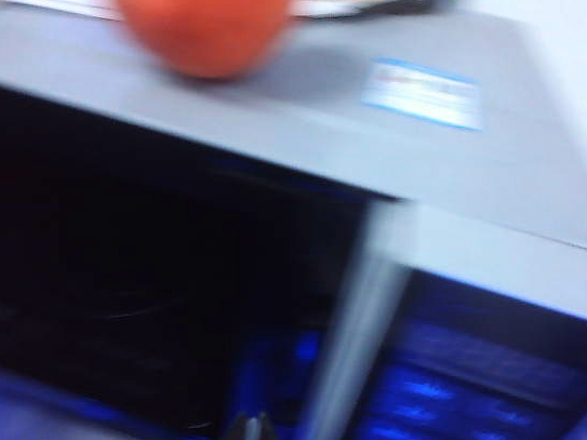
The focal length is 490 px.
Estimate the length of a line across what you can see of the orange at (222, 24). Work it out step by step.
Physical size ≈ 5.6 cm
Opposite edges: (124, 24), (288, 24)
Size in pixels = 288 - 124 = 164 px
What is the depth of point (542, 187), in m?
0.17
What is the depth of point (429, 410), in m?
0.17
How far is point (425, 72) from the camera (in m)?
0.24
